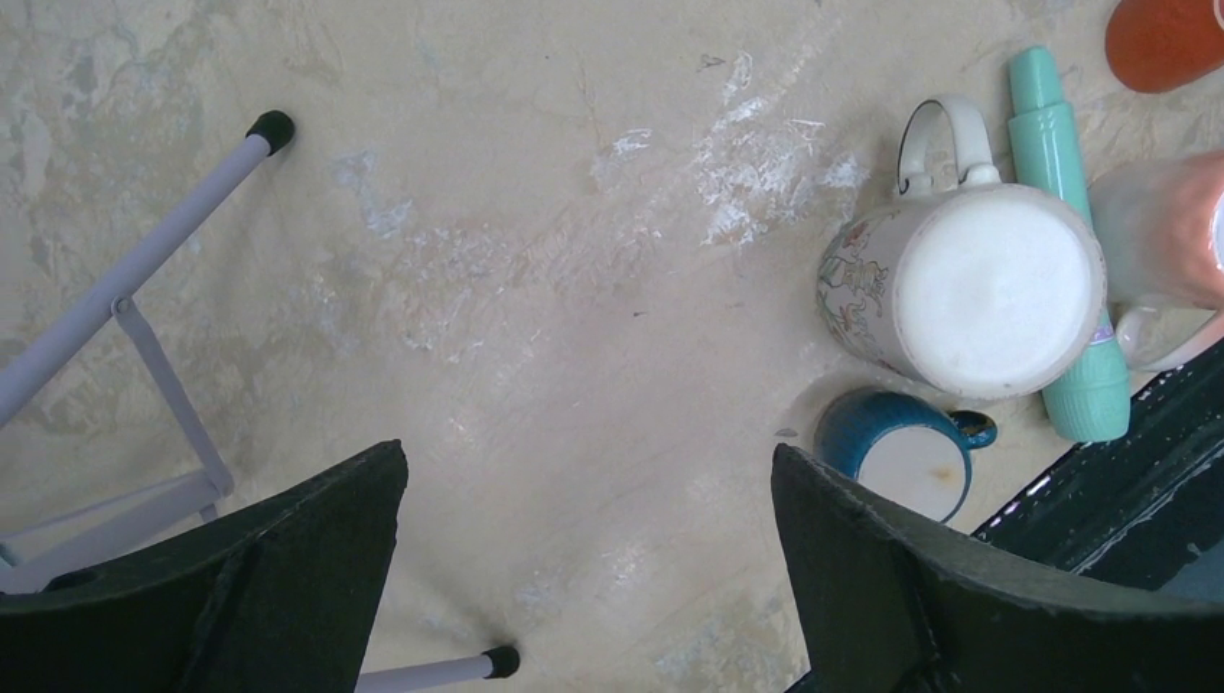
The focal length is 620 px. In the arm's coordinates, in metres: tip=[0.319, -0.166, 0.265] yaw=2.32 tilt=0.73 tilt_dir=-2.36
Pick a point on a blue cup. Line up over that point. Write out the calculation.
Blue cup: at (894, 443)
Where the gripper would land: (617, 347)
Offset right in the picture ≈ 0.155 m
Offset up in the picture ≈ -0.047 m
Picture right, in the arm's axes = (cos(yaw), sin(yaw)) = (cos(2.32), sin(2.32)) = (-0.681, 0.732)
Picture up, in the arm's axes = (-sin(yaw), cos(yaw)) = (-0.732, -0.681)
Move = offset right * picture right + offset up * picture up = 0.155 * (-0.681, 0.732) + (-0.047) * (-0.732, -0.681) = (-0.071, 0.145) m
New position = tip + move = (0.319, -0.166) + (-0.071, 0.145) = (0.248, -0.021) m
Distance to move = sqrt((-0.071)^2 + 0.145^2) = 0.161 m
Lined up already (within 0.02 m)? 0.161 >= 0.02, so no
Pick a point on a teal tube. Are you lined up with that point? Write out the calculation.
Teal tube: at (1086, 397)
Where the gripper would land: (617, 347)
Offset right in the picture ≈ 0.278 m
Offset up in the picture ≈ -0.025 m
Picture right, in the arm's axes = (cos(yaw), sin(yaw)) = (cos(2.32), sin(2.32)) = (-0.681, 0.732)
Picture up, in the arm's axes = (-sin(yaw), cos(yaw)) = (-0.732, -0.681)
Move = offset right * picture right + offset up * picture up = 0.278 * (-0.681, 0.732) + (-0.025) * (-0.732, -0.681) = (-0.171, 0.221) m
New position = tip + move = (0.319, -0.166) + (-0.171, 0.221) = (0.148, 0.055) m
Distance to move = sqrt((-0.171)^2 + 0.221^2) = 0.279 m
Lined up (within 0.02 m)? 0.279 >= 0.02, so no
